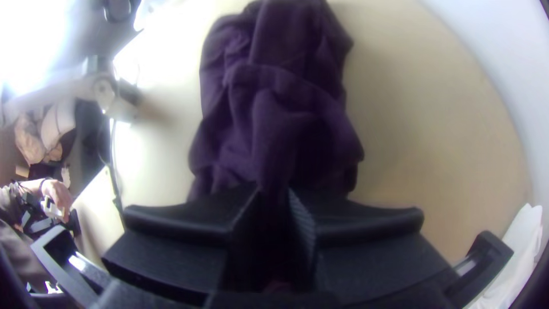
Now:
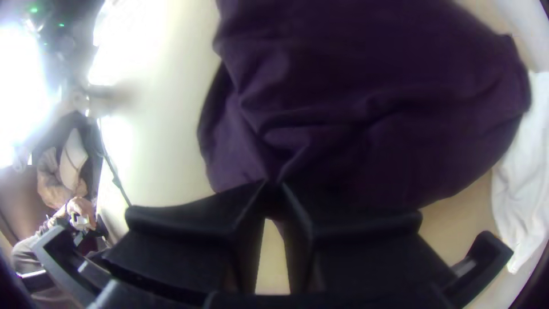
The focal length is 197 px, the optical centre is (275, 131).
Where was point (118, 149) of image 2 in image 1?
[131, 171]
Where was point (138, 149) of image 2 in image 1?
[165, 191]
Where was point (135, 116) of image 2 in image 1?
[171, 152]
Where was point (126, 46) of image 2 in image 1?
[178, 57]
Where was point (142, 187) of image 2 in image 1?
hidden
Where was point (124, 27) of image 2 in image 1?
[179, 30]
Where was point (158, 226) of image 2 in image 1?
on the gripper
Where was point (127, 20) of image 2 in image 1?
[185, 24]
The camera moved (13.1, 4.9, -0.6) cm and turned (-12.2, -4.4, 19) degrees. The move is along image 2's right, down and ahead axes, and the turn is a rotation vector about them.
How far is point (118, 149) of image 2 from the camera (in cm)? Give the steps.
Same point in image 1: (131, 171)
Lens distortion: too large to triangulate
Estimated depth ≈ 32.8 cm
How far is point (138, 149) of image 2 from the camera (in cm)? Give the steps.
Same point in image 1: (165, 191)
Lens distortion: too large to triangulate
Estimated depth ≈ 29.7 cm
